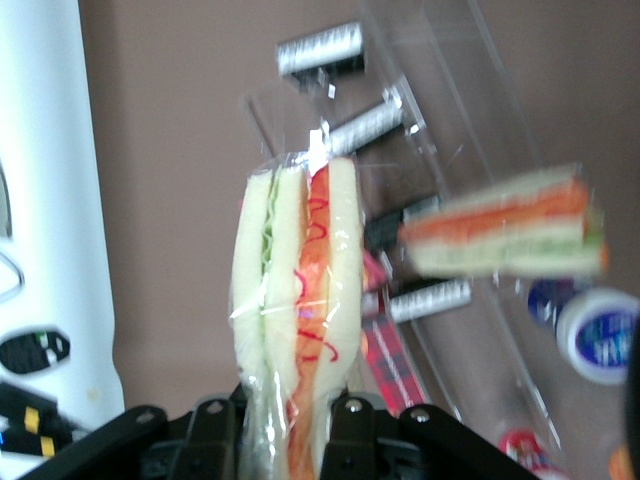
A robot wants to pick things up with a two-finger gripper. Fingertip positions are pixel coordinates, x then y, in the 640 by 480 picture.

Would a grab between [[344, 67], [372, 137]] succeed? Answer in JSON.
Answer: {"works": false, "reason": "finger_hits_object"}

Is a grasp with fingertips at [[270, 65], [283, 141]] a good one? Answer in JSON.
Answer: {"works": false, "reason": "slips"}

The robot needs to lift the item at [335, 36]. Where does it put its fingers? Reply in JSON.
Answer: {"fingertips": [[284, 86], [370, 38]]}

